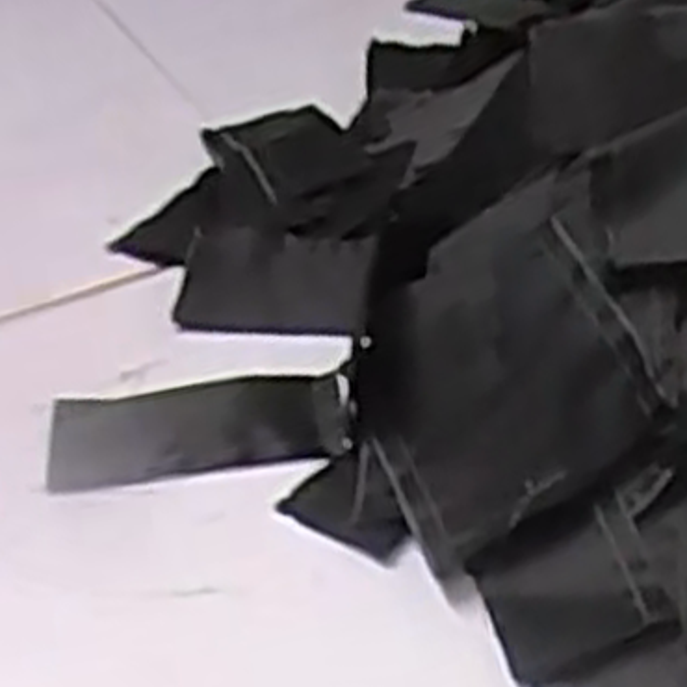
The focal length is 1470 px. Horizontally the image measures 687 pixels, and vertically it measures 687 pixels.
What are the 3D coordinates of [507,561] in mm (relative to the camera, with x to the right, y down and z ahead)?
(55, 72, 487)

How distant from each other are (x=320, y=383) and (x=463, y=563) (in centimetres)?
13.9

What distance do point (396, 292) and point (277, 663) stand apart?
0.179 m

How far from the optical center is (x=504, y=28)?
79.4 cm

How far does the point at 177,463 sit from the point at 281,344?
3.35 inches

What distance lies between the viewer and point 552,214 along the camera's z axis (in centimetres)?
57.4

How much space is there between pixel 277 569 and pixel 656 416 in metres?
0.144

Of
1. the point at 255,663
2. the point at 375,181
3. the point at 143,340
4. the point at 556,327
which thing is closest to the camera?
the point at 255,663

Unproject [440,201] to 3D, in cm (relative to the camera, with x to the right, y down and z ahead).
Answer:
(4.2, -6.1, 63.2)

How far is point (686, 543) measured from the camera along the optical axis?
1.566 ft

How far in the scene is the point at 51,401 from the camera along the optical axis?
0.610 meters

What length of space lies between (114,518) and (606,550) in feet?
0.614

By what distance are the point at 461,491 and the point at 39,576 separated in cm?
15.3

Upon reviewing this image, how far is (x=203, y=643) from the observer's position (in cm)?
49.4

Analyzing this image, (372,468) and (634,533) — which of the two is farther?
(372,468)

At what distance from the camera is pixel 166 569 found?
1.718ft

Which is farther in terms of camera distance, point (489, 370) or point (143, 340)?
point (143, 340)

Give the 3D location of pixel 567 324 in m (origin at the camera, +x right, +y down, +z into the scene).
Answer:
(0.082, -0.007, 0.536)

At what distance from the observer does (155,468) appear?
57.2cm

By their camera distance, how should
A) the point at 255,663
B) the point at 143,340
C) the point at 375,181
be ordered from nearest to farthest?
the point at 255,663 < the point at 143,340 < the point at 375,181

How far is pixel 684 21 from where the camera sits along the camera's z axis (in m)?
0.562

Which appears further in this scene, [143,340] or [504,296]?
[143,340]

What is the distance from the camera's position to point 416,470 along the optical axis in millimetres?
533
